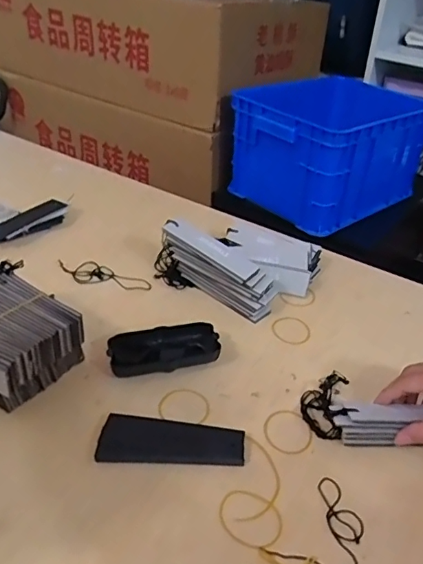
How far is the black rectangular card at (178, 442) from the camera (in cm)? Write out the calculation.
Edges: (98, 437), (244, 441)
True size ~ 13.0 cm
Size in pixels = sqrt((244 - 98)**2 + (441 - 437)**2) = 146 px
Focal length ~ 490 px
Distance = focal length * true size / size in pixels = 490 * 13.0 / 146 = 43.6 cm
